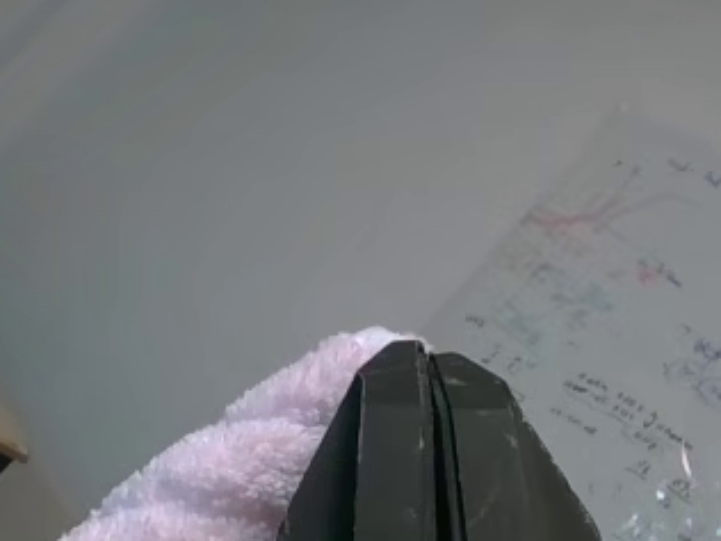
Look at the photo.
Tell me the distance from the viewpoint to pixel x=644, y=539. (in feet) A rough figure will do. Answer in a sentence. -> The distance between the lens and pixel x=644, y=539 is 4ft.
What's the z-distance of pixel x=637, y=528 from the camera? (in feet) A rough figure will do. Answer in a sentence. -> The depth at pixel x=637, y=528 is 4ft.
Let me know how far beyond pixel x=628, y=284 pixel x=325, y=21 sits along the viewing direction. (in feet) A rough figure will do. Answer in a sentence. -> Pixel x=325, y=21 sits deeper in the scene than pixel x=628, y=284, by 2ft.
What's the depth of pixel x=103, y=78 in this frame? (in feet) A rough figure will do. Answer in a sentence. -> The depth at pixel x=103, y=78 is 7ft.
